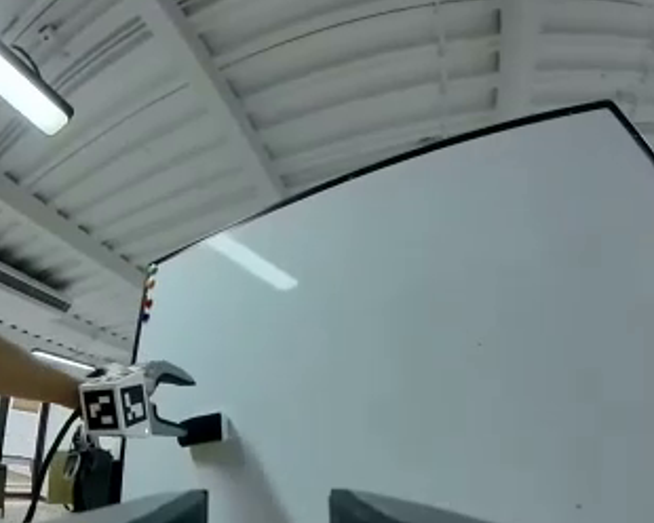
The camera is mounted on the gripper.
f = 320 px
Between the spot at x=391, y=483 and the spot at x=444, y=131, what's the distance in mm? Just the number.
2175
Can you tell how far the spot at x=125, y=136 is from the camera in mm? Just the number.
1764
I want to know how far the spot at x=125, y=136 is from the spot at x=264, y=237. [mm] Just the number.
1704
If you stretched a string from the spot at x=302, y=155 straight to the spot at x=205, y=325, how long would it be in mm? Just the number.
1727
